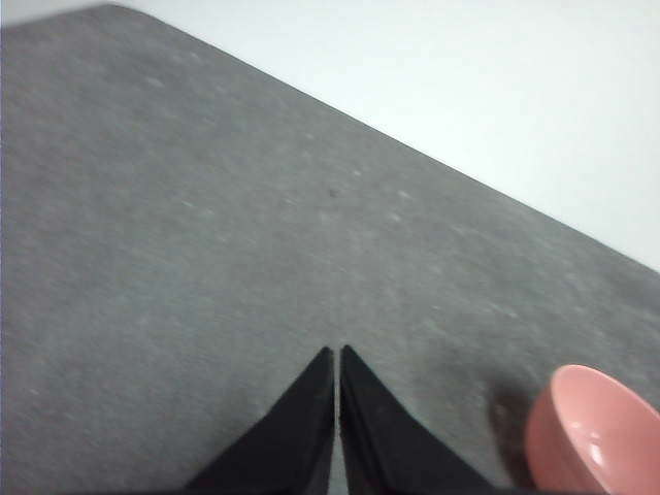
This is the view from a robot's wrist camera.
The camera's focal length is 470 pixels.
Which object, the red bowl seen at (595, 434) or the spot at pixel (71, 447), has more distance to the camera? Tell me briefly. The red bowl seen at (595, 434), I'd say.
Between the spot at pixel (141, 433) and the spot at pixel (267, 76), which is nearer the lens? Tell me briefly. The spot at pixel (141, 433) is nearer.
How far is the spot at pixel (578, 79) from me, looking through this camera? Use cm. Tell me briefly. 66.6 cm or so.
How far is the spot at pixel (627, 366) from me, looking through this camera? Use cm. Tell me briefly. I'd estimate 49.1 cm.
